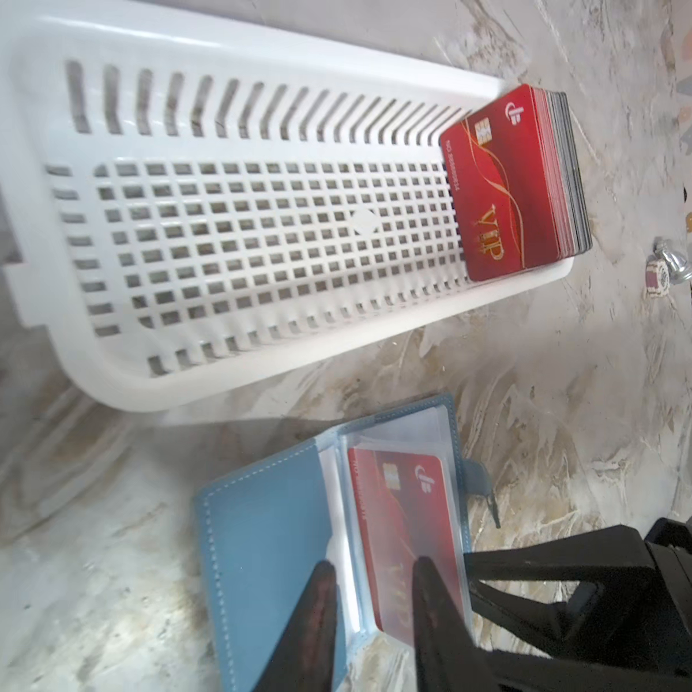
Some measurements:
Operator: Locate any red credit cards with one point.
Robot: (x=516, y=179)
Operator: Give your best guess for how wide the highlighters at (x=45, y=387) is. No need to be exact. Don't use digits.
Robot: not visible
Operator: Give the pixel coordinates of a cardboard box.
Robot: no cardboard box in view
